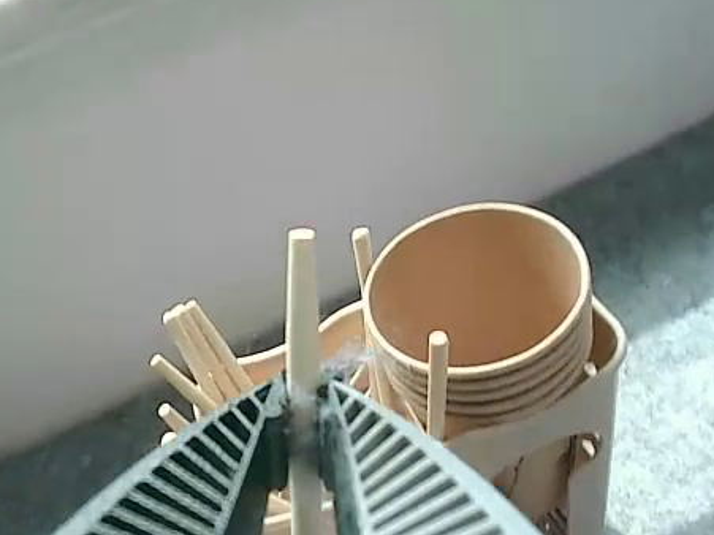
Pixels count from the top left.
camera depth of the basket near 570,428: 253 mm
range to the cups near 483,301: 291 mm
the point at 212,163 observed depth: 432 mm
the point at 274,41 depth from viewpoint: 403 mm
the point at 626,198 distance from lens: 543 mm
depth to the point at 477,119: 501 mm
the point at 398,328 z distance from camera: 277 mm
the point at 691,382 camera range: 415 mm
